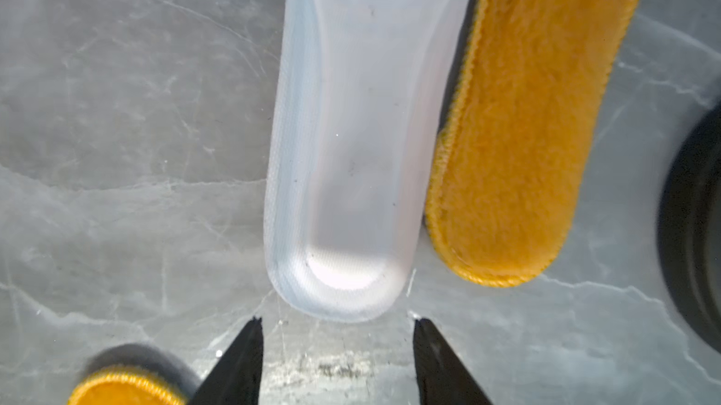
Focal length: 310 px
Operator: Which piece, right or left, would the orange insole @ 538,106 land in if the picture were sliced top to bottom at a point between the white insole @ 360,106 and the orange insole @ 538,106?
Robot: right
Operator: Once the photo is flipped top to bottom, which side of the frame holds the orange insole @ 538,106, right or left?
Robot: right
